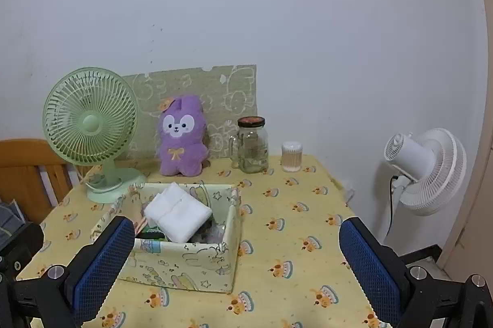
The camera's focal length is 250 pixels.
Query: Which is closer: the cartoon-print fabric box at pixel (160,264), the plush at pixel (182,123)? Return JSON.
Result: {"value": "cartoon-print fabric box"}
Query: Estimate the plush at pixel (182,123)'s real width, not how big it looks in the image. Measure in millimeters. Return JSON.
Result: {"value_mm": 120}
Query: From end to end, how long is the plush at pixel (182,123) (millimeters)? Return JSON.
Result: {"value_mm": 226}
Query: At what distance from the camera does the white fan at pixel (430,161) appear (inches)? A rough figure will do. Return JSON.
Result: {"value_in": 23}
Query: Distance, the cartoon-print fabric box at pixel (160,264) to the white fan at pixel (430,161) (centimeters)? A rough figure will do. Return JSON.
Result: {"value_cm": 76}
